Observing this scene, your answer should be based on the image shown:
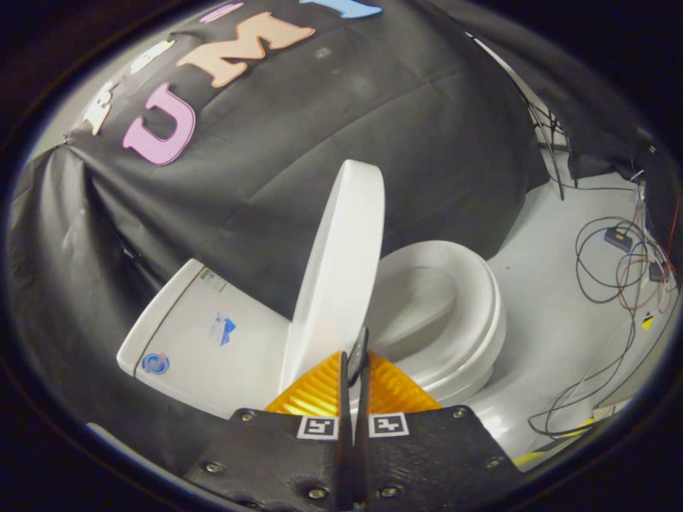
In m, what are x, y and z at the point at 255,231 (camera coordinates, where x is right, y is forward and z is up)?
(-0.281, 0.719, 0.093)

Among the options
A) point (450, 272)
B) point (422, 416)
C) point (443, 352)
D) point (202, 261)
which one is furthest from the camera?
point (202, 261)

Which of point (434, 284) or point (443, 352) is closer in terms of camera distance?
point (443, 352)

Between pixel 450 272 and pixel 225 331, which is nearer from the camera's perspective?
pixel 450 272

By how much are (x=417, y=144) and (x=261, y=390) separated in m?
0.737

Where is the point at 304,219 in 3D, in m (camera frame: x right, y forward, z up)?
(-0.113, 0.689, 0.127)

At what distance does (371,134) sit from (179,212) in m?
0.691

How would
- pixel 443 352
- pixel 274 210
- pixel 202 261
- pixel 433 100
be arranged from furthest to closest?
pixel 202 261
pixel 274 210
pixel 433 100
pixel 443 352

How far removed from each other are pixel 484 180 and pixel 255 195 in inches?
27.40

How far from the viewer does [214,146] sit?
0.566 m

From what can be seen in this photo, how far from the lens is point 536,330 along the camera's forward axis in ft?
1.399

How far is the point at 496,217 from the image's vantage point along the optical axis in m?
0.653

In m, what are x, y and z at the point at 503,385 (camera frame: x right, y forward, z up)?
(0.395, 0.381, -0.364)

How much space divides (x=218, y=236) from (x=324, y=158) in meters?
0.462

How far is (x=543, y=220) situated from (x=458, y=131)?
0.531 m

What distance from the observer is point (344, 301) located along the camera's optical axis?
5.24 inches

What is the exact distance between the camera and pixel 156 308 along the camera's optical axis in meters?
0.298

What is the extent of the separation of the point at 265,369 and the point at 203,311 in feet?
0.578

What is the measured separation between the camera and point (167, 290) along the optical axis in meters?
0.343

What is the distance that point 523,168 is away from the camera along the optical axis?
1.844 feet

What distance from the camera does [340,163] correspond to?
58.3 cm

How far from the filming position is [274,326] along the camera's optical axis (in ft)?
1.605
